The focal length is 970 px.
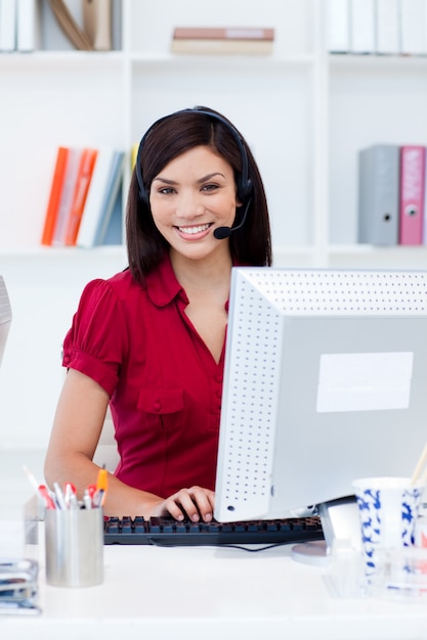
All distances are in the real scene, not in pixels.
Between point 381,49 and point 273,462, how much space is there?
6.20 ft

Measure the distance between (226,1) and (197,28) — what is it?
0.96ft

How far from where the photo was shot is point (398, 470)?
4.36 ft

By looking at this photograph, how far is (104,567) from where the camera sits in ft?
4.05

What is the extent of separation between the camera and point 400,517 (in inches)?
45.9

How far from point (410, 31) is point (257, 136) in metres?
0.55

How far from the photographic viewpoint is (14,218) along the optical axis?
2.94 m

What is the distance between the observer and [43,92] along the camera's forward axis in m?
2.94

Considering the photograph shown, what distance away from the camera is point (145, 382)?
6.08ft

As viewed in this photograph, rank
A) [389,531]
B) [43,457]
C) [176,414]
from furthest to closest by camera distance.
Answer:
[43,457] > [176,414] > [389,531]

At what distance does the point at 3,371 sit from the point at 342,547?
196 centimetres

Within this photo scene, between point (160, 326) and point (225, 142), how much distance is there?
38 centimetres

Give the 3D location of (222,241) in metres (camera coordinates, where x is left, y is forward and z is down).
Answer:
(-0.02, 1.99, -0.16)

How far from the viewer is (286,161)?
304 centimetres

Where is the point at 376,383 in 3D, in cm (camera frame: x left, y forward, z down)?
(-21, 127, 8)

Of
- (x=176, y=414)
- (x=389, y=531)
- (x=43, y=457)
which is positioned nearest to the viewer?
(x=389, y=531)

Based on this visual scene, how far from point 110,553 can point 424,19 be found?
2045mm

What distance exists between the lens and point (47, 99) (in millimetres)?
2943

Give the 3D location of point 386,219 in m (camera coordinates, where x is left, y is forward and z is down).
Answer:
(-0.51, 2.84, -0.30)

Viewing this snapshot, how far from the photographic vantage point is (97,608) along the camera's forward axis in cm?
106

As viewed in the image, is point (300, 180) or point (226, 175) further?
point (300, 180)

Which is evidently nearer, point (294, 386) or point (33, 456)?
point (294, 386)

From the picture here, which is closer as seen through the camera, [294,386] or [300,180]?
[294,386]
